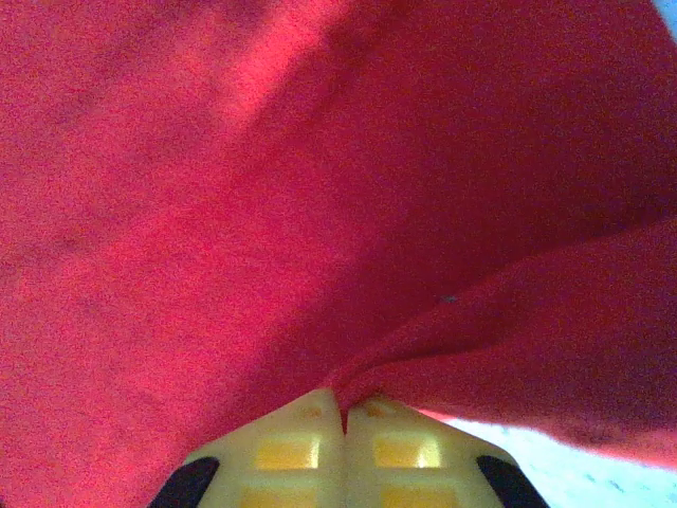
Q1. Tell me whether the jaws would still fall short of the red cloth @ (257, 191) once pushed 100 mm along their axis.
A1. no

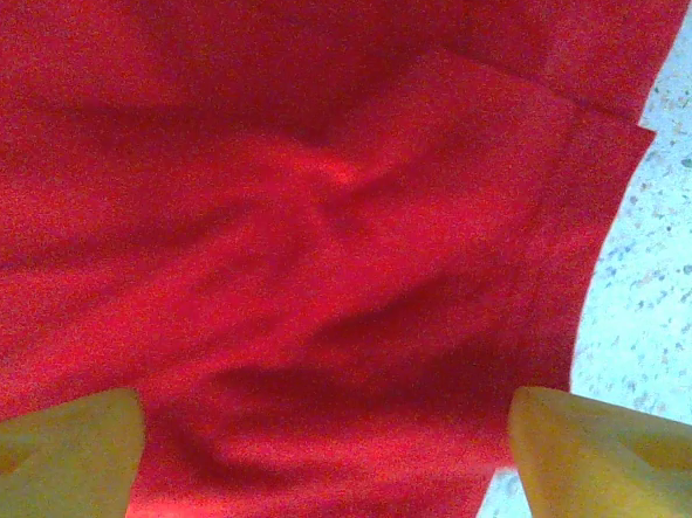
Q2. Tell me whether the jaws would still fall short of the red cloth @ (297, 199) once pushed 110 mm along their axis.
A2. no

